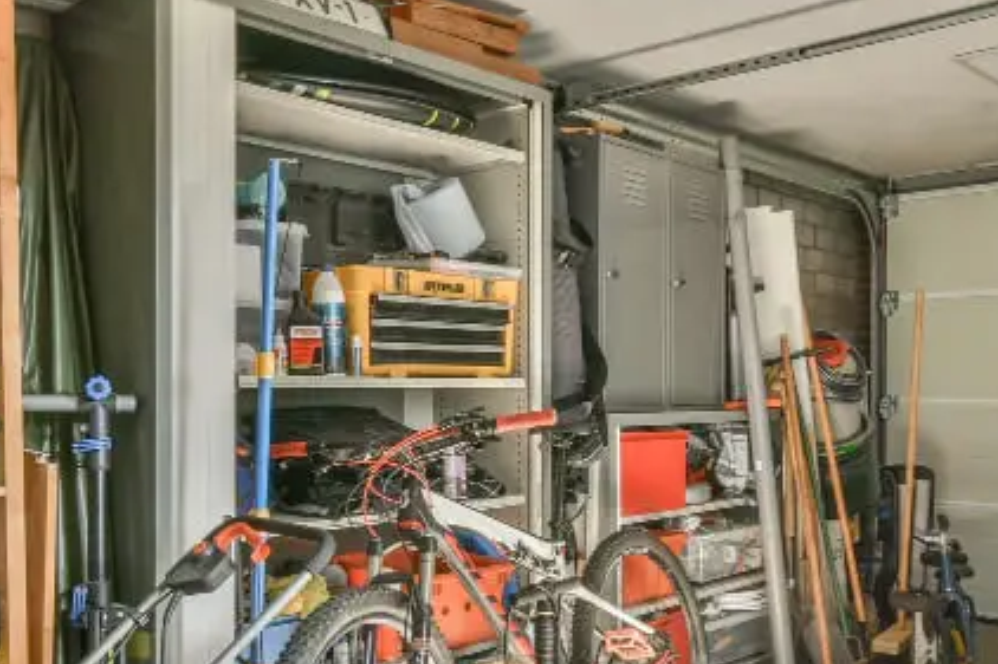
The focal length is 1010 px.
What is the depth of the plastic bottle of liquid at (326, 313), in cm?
254.9
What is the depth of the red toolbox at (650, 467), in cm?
350.8
